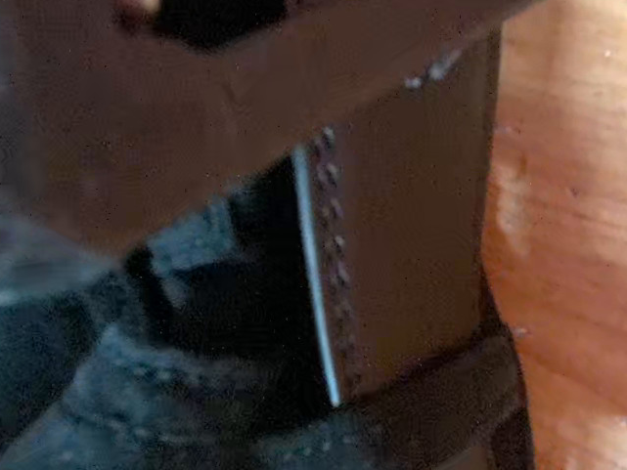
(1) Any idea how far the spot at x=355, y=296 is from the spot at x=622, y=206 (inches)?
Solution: Taking depth into account, the spot at x=355, y=296 and the spot at x=622, y=206 are 2.3in apart.
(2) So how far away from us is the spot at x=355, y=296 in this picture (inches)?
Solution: As far as I can tell, the spot at x=355, y=296 is 3.3in from the camera.
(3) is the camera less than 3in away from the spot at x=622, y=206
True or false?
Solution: False
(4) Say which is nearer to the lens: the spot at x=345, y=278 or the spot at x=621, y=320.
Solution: When the spot at x=345, y=278 and the spot at x=621, y=320 are compared by distance to the camera, the closer is the spot at x=345, y=278.
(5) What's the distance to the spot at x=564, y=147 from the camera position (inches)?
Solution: The estimated depth of the spot at x=564, y=147 from the camera is 4.6in.
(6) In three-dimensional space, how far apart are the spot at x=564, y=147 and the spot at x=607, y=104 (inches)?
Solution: Straight-line distance, the spot at x=564, y=147 to the spot at x=607, y=104: 0.4in.
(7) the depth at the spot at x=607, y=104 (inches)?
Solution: The estimated depth of the spot at x=607, y=104 from the camera is 4.4in.
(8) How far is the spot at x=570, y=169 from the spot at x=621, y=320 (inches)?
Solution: The vector from the spot at x=570, y=169 to the spot at x=621, y=320 has a length of 1.1in.
